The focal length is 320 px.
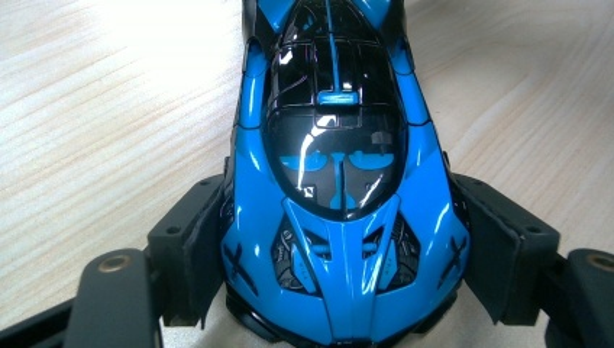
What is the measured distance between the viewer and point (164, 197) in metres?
0.113

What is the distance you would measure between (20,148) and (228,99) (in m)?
0.083

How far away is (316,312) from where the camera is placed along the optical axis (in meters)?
0.068

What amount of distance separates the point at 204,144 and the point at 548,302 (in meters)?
0.115

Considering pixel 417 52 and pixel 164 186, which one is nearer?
pixel 164 186

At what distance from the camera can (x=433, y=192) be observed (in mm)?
78

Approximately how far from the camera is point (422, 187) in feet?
0.257

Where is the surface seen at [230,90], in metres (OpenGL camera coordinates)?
(-0.034, 0.037, -0.139)

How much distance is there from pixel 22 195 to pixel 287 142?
104 mm

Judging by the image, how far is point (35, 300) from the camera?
9.5 centimetres

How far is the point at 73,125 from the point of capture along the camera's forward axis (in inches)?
5.08

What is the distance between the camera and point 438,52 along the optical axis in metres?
0.152

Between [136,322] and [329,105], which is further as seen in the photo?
[329,105]

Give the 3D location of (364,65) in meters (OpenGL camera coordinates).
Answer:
(0.016, 0.030, -0.087)

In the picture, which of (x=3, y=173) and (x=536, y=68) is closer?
(x=3, y=173)

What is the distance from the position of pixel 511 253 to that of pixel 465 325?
1.60 inches

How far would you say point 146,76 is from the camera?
0.471ft
